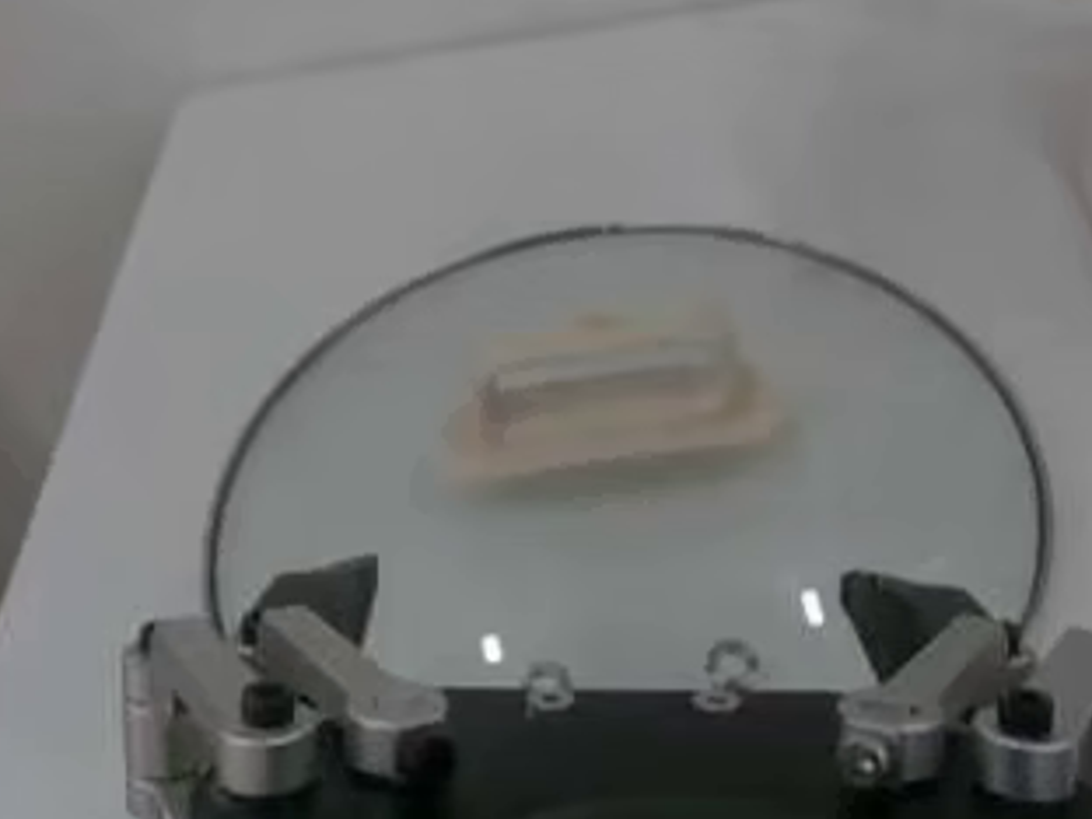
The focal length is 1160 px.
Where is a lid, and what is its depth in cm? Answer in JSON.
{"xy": [635, 428], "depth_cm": 37.0}
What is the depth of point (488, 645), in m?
0.357
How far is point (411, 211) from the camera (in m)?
0.549
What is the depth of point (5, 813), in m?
0.338
